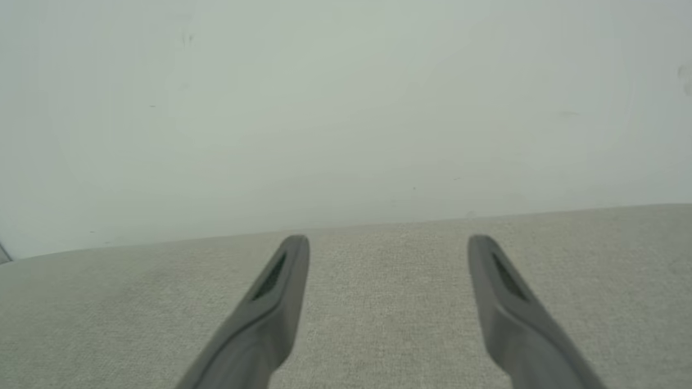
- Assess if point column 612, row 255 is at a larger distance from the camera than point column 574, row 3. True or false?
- False
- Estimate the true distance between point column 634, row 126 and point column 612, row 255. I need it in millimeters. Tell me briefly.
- Just about 298 mm.
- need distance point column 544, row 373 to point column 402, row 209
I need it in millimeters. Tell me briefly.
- They're about 618 mm apart.
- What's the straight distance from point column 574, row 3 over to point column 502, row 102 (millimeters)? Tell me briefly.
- approx 150 mm
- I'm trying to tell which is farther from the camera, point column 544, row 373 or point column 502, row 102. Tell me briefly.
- Farther: point column 502, row 102
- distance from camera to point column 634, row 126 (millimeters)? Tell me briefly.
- Looks like 542 mm.
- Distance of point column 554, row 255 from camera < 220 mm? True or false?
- False
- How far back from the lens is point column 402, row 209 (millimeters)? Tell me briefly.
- Roughly 679 mm.
